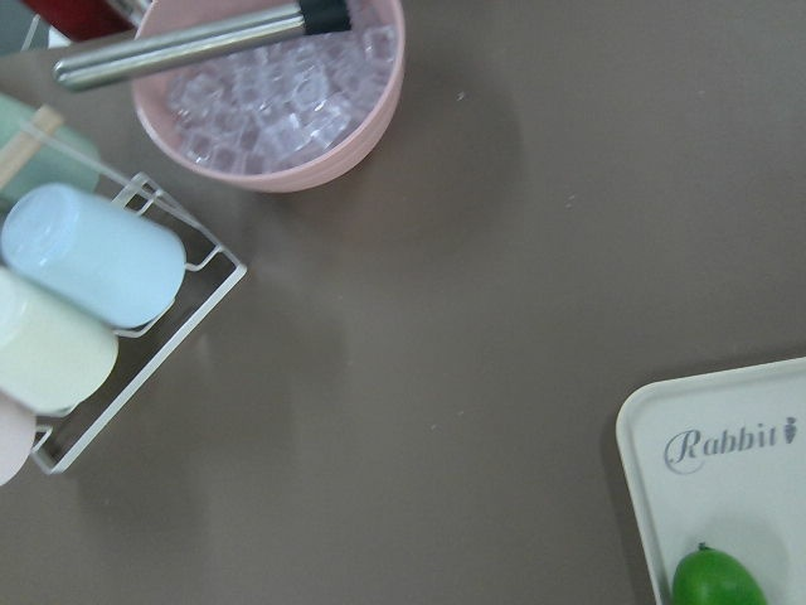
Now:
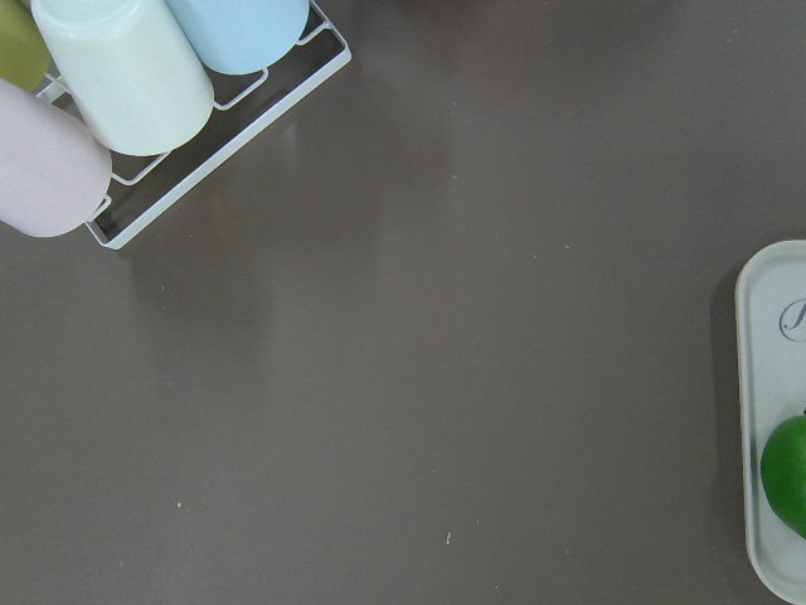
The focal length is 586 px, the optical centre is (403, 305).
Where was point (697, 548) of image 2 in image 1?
out of view
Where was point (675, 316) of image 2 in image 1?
[570, 465]
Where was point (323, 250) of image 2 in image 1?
[244, 447]
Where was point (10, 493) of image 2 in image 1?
out of view
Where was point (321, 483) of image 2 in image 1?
out of view
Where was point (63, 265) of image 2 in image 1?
[15, 494]
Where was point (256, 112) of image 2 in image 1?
[171, 329]
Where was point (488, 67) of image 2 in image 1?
[368, 259]
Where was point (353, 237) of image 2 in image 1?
[270, 431]
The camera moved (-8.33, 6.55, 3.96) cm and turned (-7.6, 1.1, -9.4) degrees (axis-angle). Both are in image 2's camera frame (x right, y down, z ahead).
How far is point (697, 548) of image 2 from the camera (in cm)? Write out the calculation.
Match in image 1: out of view, so can't triangulate
Depth by eye ~ 36.4 cm
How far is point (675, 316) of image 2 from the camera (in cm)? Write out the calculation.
Match in image 1: (570, 465)
Lens distortion: small
Corrected for the turn = (570, 465) rotated by (7.6, -1.1, 9.4) degrees = (532, 407)
Parallax in x = 532 - 675 = -143 px
Pixels from centre = 532 - 403 = 129 px
Depth = (focal length * move right - pixels from centre * move ahead) / parallax = (586 * (-8.33) - 129 * 3.96) / (-143) = (-4881.38 - 510.84) / (-143) = -5392.22 / (-143) = 37.7 cm
